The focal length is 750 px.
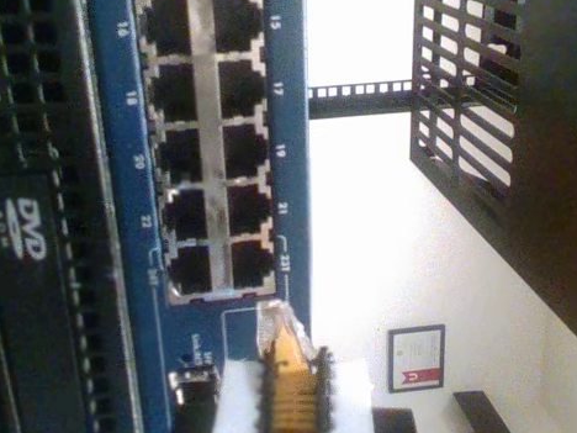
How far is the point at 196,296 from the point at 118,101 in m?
0.050

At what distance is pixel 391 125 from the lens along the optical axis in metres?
2.572

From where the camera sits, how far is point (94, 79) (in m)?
0.149

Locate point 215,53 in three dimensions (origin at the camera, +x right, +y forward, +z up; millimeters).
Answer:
(-15, 156, 34)

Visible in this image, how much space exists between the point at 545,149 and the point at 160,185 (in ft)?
0.858

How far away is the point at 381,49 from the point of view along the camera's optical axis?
206.1cm

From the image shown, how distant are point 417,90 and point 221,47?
43.7 centimetres

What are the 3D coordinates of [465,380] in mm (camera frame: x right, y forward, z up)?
(700, 2974, -649)

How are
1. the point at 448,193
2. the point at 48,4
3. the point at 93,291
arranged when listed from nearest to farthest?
the point at 48,4 → the point at 93,291 → the point at 448,193

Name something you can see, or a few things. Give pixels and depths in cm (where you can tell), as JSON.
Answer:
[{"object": "cable", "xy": [291, 396]}, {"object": "clear plug", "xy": [276, 325]}, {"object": "DVD drive", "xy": [24, 290], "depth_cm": 15.8}, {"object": "blue switch", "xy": [291, 106], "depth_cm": 16.3}]

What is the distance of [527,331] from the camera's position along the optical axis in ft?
9.710

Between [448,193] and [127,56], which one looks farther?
[448,193]

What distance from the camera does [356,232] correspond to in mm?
2690

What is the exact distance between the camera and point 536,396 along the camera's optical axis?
3.081 m

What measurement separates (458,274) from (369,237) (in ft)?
1.287

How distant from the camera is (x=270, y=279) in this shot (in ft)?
0.588

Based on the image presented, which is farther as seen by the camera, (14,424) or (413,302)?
(413,302)

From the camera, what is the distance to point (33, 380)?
6.57 inches
